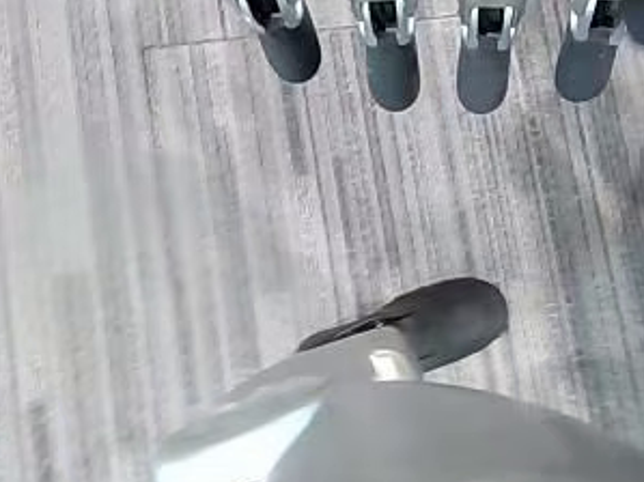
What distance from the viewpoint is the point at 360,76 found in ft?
1.80

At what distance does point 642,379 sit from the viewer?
1.719 feet

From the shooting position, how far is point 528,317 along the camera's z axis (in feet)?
1.75

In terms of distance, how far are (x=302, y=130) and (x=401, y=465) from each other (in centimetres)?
44.4

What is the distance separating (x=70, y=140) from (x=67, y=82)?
4.6 centimetres

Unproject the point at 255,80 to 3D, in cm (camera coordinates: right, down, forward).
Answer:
(-5.2, -13.0, 55.5)

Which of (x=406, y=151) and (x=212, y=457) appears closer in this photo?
(x=212, y=457)

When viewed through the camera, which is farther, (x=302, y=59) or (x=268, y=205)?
(x=268, y=205)

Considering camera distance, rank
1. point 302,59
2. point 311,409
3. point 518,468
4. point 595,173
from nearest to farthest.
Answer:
point 518,468
point 302,59
point 311,409
point 595,173

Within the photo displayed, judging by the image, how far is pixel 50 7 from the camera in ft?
1.86

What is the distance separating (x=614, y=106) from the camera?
0.54 metres

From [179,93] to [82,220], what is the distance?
12.1 centimetres

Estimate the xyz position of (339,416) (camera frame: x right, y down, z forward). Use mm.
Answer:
(7, 57, 229)

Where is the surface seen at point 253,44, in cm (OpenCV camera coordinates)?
(-5.5, -16.1, 55.6)

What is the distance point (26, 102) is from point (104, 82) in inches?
2.27

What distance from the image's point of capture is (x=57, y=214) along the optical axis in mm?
559

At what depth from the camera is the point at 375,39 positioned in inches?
6.23

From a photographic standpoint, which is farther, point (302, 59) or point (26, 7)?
point (26, 7)

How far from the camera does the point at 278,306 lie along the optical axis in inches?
21.46

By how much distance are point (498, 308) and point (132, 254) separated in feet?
0.94

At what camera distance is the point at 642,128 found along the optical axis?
535 millimetres

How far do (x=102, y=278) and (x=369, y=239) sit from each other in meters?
0.20

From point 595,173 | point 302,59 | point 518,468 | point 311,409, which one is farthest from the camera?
point 595,173
